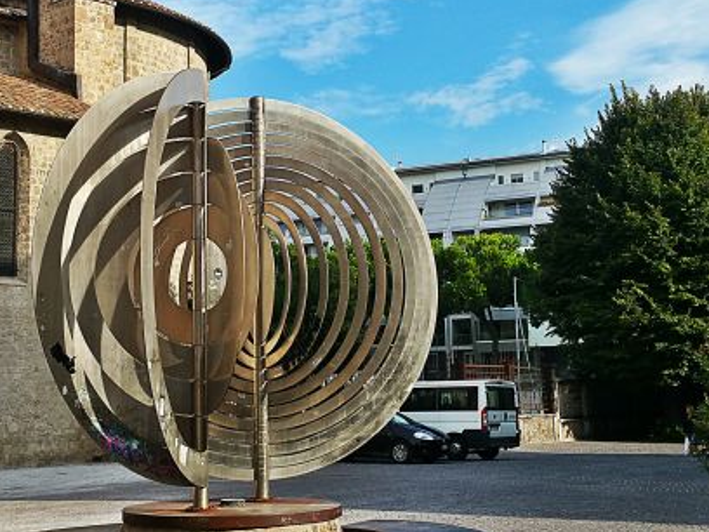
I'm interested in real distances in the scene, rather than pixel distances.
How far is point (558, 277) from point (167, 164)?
30.4m

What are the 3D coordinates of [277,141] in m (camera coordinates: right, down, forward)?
(-0.70, -1.13, 9.19)

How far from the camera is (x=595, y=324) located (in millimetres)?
35768

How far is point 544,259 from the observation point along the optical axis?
125 feet

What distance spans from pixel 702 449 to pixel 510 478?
13.8m

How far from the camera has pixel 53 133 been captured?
82.9 feet

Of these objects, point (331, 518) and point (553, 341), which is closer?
point (331, 518)

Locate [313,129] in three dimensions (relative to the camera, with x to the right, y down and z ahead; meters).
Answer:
(-0.37, -1.22, 9.08)

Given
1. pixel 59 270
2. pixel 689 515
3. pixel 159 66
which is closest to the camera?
pixel 59 270

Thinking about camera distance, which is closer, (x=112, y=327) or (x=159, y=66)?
(x=112, y=327)

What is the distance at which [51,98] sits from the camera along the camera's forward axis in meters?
25.6

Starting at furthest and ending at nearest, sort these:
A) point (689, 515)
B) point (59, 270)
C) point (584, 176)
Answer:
point (584, 176), point (689, 515), point (59, 270)

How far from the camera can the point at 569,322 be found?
37.1m

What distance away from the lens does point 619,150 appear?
121 feet

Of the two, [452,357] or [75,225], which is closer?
[75,225]

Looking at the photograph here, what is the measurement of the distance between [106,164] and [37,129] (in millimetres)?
17797

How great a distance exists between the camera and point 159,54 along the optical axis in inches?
1171

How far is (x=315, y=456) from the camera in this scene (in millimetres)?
9038

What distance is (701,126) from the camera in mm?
37228

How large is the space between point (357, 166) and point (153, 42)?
2201 centimetres

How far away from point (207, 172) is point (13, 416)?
696 inches

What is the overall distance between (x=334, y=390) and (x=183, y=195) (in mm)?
2172

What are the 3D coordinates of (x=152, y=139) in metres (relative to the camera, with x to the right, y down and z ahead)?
(-1.47, -0.91, 7.30)
